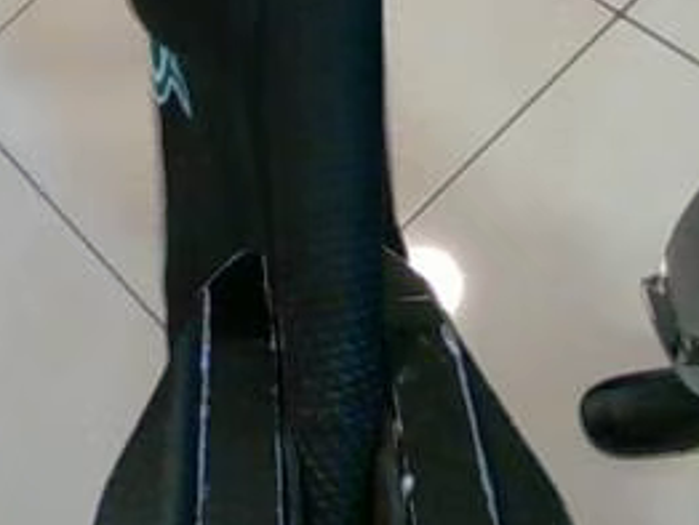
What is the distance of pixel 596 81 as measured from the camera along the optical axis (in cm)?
106.4

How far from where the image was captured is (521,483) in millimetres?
74

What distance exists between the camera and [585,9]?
42.95 inches

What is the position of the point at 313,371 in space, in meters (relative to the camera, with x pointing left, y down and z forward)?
(0.003, 0.007, 0.076)

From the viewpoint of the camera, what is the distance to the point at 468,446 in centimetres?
7.4

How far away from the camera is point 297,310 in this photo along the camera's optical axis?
0.077 meters

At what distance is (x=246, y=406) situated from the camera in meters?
0.074

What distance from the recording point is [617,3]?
3.567 feet

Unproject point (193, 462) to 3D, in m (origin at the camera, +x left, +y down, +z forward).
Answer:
(0.010, 0.013, 0.070)

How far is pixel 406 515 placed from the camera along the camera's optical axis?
0.070m

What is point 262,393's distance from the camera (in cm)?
7.6
